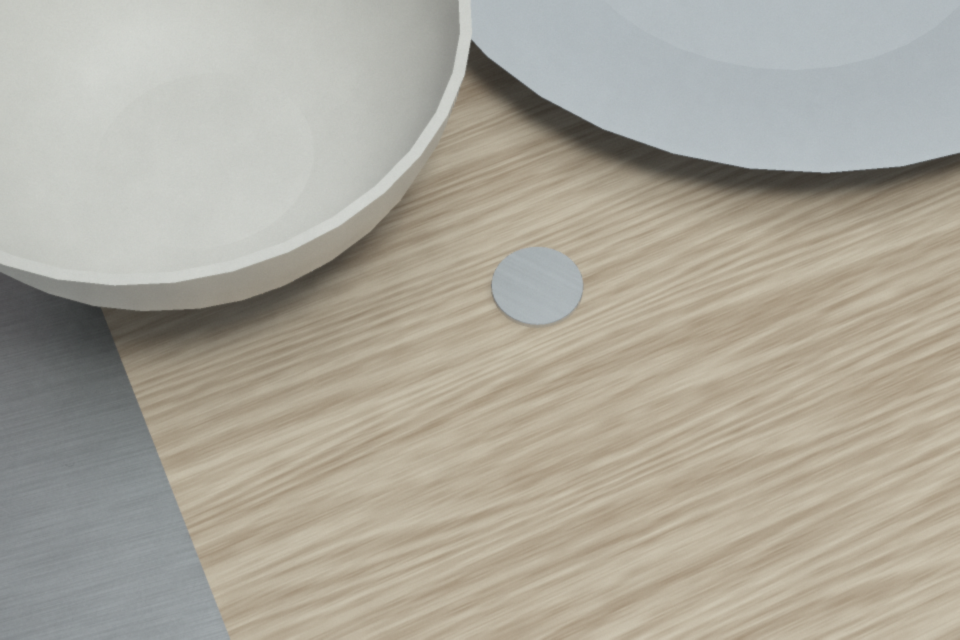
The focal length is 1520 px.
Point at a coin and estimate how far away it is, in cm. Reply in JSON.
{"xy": [537, 287], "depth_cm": 41.3}
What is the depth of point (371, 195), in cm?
35.9
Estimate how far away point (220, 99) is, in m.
0.446
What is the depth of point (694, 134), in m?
0.417
